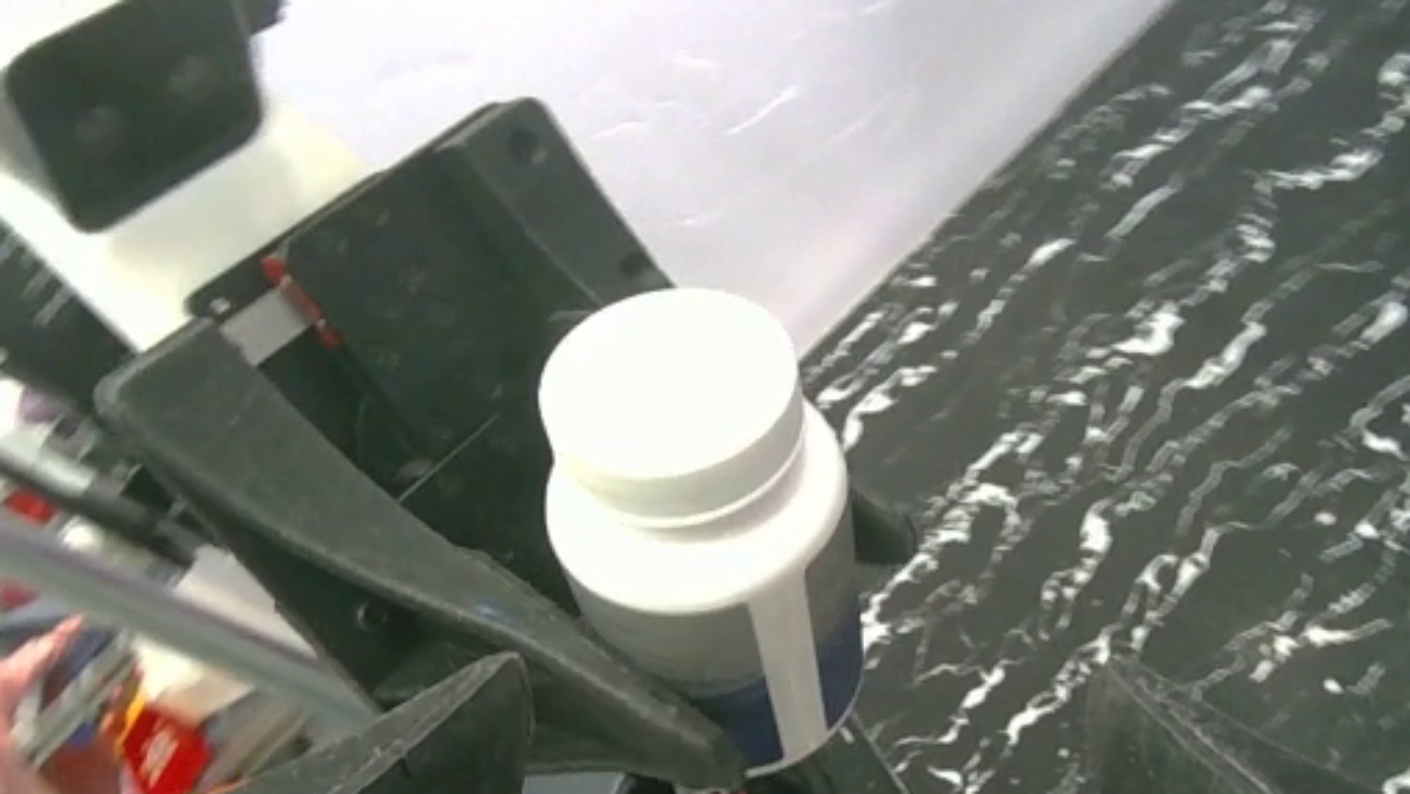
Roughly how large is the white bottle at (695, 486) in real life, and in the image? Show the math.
Real size ≈ 7.3 cm
Opposite edges: (676, 289), (719, 722)
Apparent size = √((719 - 676)² + (722 - 289)²) = 435 px
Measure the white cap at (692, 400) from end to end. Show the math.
Real size ≈ 3.7 cm
Opposite edges: (549, 436), (797, 374)
Apparent size = √((797 - 549)² + (436 - 374)²) = 256 px
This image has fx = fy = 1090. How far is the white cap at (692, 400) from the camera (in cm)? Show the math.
Distance from the camera = focal length × real size / apparent size = 1090 × 3.7 / 256 = 15.8 cm
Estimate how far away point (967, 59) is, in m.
0.83
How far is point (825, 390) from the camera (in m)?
0.82
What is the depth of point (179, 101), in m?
0.19
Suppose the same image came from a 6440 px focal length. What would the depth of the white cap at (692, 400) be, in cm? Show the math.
Distance from the camera = focal length × real size / apparent size = 6440 × 3.7 / 256 = 93.1 cm
